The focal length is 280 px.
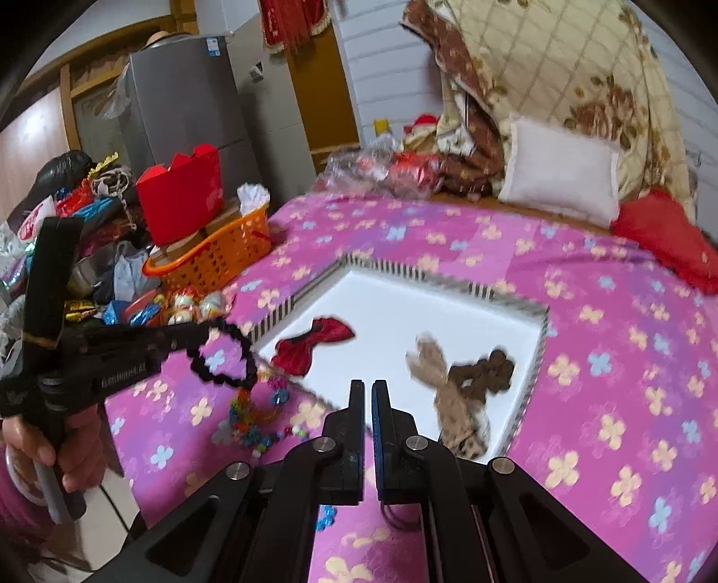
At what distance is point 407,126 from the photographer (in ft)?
3.145

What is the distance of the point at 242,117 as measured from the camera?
42.62 inches

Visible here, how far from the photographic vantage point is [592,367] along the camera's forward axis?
242mm

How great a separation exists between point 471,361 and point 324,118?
1382 mm

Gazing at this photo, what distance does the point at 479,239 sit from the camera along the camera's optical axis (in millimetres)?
497

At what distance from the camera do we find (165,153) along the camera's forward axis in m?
0.818

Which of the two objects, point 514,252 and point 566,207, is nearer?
point 514,252

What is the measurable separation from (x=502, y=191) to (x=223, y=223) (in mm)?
798

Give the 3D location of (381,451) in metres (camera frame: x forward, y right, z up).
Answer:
(0.079, 0.006, -0.041)

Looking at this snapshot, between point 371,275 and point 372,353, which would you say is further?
point 371,275

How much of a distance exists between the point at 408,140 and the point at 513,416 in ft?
3.363

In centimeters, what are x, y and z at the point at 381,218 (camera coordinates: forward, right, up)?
(66.5, 5.1, 25.4)

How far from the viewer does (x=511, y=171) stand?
706 millimetres

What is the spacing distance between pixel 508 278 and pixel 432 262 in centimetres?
13.6

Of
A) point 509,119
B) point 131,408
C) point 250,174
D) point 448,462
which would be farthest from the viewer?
point 250,174

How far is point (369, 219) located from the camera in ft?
2.218

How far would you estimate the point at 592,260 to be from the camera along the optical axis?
0.374 meters

